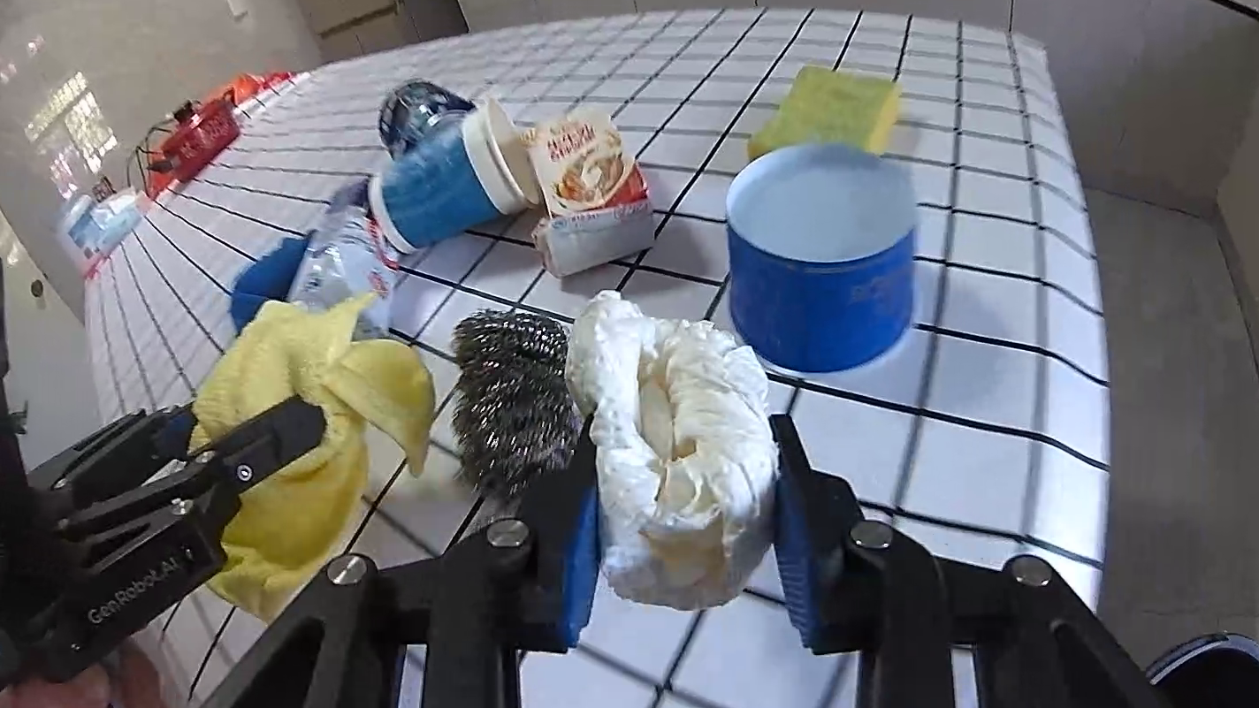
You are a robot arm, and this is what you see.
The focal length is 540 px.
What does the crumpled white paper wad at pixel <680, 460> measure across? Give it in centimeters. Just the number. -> 3.4
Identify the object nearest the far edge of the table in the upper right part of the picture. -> It is a yellow sponge.
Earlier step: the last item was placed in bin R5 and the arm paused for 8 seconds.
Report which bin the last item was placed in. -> The last item was placed in bin R5.
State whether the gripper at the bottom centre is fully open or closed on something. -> It is closed on something, with its jaws gripping a crumpled white wad.
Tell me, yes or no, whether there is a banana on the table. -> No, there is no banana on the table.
